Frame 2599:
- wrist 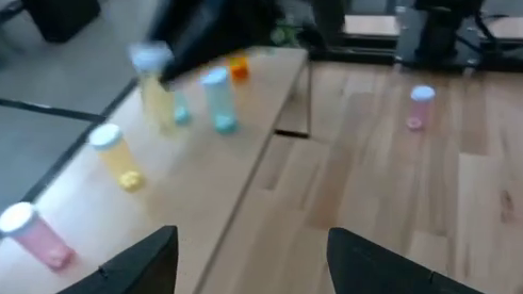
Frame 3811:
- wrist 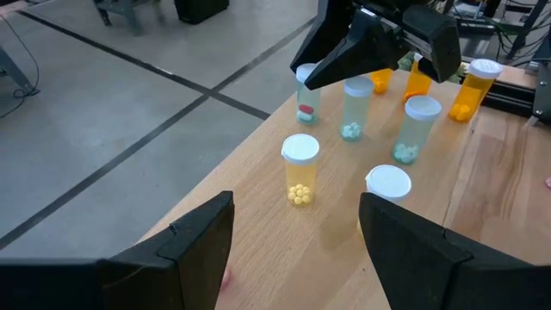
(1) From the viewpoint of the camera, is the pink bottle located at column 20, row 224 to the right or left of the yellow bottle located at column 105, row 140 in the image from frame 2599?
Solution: Left.
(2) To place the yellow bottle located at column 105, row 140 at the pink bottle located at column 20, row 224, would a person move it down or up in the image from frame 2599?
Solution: Down.
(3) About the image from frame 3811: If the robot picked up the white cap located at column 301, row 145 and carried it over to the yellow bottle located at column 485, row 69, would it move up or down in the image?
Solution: Up.
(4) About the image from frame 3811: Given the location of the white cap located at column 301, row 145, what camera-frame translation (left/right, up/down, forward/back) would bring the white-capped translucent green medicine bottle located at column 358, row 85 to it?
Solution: Left by 5.5 cm, down by 5.6 cm, back by 4.8 cm.
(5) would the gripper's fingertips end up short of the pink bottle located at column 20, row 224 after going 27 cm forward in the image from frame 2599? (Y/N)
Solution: N.
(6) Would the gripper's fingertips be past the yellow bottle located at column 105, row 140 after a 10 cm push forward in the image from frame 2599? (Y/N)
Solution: N.
